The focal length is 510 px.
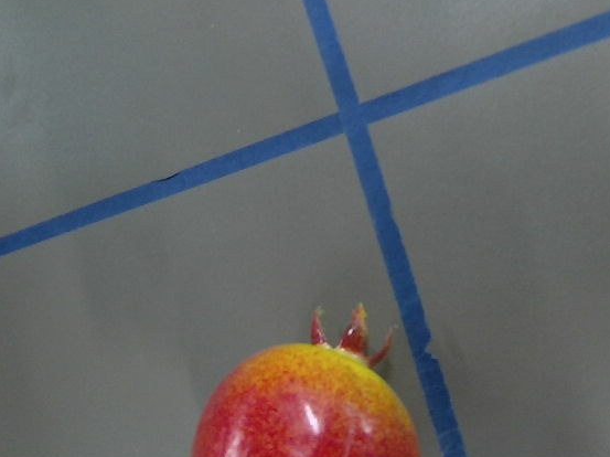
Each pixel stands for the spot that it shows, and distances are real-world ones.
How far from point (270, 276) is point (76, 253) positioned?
10.9cm

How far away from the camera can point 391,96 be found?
22.0 cm

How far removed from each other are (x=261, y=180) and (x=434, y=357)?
108 mm

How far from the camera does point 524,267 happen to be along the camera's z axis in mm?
204

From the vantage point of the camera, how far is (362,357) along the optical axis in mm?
188

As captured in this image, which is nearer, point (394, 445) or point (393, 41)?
point (394, 445)

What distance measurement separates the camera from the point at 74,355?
26.4cm

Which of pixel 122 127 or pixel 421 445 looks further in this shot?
pixel 122 127

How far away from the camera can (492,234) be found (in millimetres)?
207

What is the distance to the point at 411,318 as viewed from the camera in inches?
8.47

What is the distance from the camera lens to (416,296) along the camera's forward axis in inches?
8.46

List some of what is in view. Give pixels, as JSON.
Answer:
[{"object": "pomegranate", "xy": [308, 415]}]

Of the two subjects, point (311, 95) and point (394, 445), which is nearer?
point (394, 445)

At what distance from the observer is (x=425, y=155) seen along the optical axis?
8.48 inches

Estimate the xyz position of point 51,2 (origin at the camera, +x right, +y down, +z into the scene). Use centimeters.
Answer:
(-13.9, -12.3, 27.4)

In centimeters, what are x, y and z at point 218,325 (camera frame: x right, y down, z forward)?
(-4.1, 4.6, 24.1)

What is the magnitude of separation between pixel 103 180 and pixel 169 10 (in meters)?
0.092

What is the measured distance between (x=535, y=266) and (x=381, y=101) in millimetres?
93
